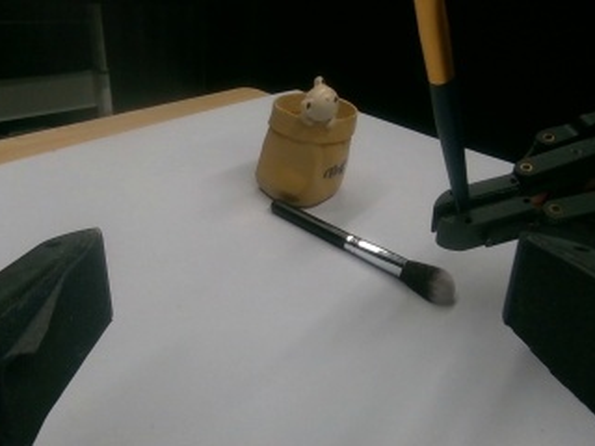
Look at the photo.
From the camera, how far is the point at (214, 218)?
320 mm.
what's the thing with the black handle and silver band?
It's a makeup brush with dark, light-tipped bristles.
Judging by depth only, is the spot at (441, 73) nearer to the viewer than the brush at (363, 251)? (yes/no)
Yes.
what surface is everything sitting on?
a plain white tabletop or sheet
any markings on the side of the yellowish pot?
Yes, there's some dark lettering on its right side.
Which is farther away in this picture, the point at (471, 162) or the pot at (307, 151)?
The point at (471, 162).
